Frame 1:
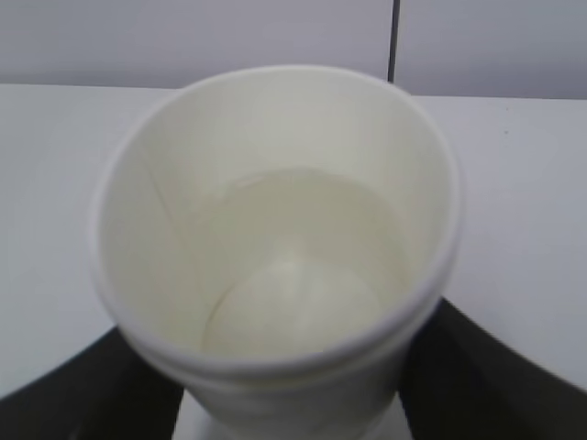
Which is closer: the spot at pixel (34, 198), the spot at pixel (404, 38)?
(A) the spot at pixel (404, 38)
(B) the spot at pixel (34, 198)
B
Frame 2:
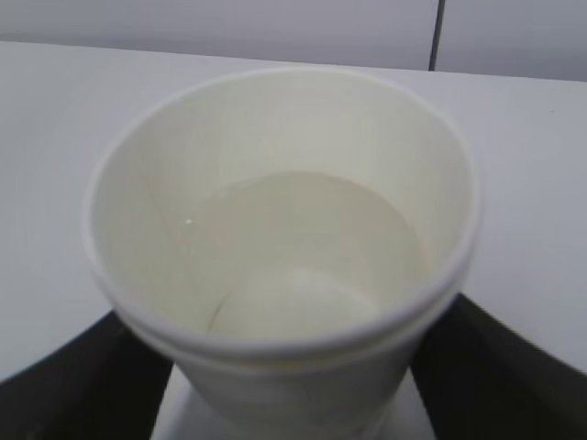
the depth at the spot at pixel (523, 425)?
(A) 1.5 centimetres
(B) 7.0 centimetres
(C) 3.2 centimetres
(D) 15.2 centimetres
B
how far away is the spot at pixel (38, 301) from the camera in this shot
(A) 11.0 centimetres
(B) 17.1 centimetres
B
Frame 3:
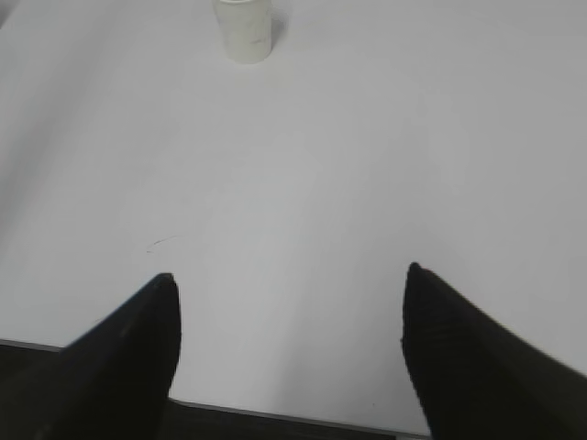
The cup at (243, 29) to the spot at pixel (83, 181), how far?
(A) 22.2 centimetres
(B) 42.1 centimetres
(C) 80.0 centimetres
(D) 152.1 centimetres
A
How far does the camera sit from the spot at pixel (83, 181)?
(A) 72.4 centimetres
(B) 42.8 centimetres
B
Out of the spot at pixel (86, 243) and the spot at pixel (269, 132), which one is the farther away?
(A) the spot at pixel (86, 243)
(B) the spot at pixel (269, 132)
B
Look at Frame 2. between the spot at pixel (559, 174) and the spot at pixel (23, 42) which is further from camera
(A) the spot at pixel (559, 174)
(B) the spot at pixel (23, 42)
B
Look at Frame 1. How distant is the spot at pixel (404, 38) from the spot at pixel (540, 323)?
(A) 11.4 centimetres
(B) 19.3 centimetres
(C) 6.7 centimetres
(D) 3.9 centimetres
B
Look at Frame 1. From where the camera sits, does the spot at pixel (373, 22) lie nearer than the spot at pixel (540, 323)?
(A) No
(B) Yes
A
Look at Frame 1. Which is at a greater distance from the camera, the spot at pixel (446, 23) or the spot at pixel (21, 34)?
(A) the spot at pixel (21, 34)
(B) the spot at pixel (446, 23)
A
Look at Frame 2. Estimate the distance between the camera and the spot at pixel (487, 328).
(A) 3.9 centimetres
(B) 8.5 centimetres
B
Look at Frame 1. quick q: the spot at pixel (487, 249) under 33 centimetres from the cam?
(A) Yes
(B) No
A
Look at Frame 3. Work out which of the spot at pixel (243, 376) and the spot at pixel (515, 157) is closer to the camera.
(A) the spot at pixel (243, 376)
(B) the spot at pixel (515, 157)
A
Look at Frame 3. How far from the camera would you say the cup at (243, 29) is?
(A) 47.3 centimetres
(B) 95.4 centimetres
A
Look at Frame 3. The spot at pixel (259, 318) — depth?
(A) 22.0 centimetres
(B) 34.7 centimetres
B
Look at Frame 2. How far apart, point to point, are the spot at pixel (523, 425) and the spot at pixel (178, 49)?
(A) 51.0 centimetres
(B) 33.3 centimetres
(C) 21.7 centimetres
B
